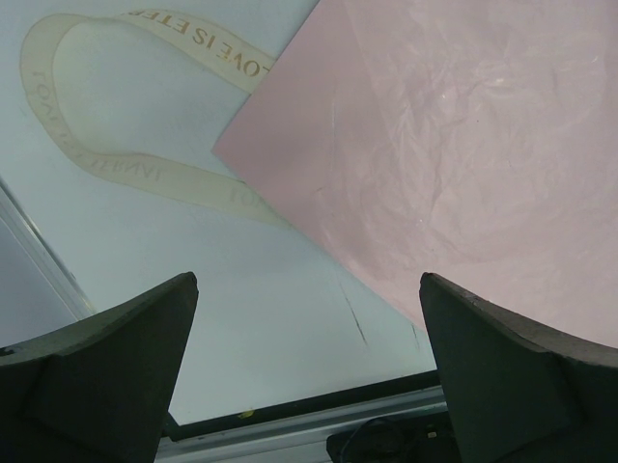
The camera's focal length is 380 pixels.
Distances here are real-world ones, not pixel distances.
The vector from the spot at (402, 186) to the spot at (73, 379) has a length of 21.2 centimeters.
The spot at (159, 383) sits 11.3 centimeters from the camera.
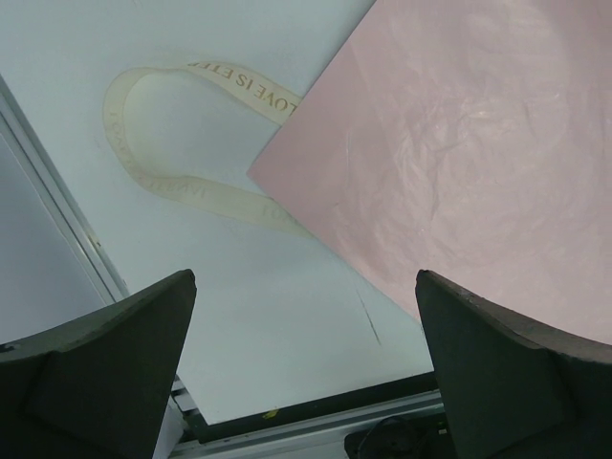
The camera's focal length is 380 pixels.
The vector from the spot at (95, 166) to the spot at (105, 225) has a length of 5.1 centimeters.
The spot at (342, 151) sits 28.3 centimeters from the camera.
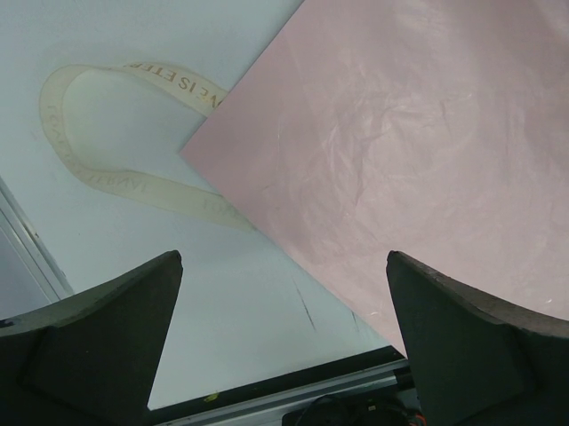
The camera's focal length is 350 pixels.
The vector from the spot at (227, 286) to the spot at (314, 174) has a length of 13.0 centimeters.
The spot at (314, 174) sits 28.3 centimeters from the camera.
